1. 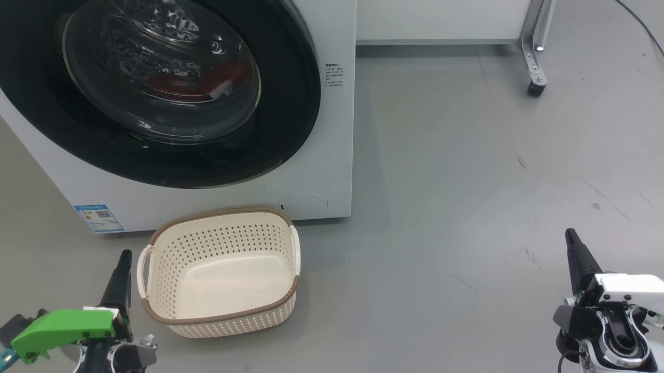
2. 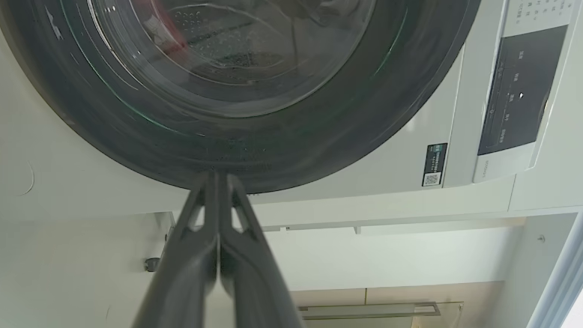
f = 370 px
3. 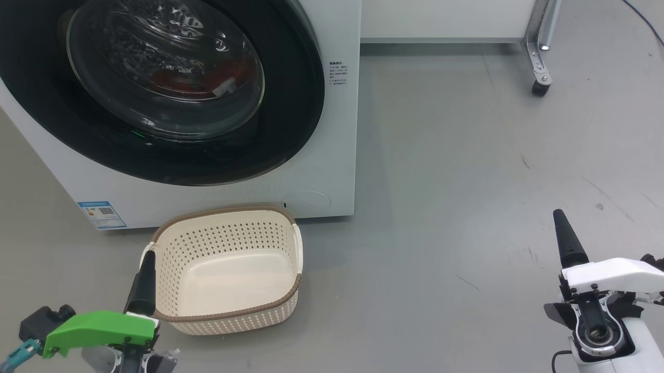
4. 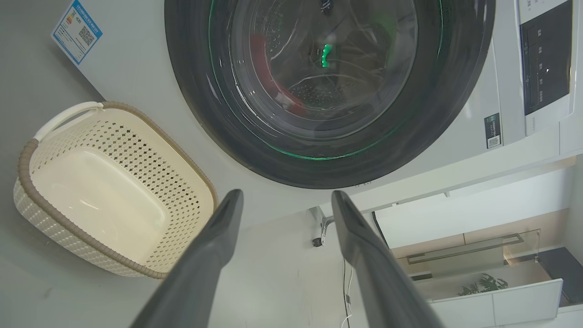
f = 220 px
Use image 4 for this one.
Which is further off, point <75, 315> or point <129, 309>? point <129, 309>
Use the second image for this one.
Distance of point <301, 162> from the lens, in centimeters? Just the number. 39.2
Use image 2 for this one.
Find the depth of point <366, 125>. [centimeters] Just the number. 37.7
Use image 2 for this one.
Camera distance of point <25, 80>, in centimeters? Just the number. 35.9
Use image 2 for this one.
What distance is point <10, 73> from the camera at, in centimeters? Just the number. 35.3
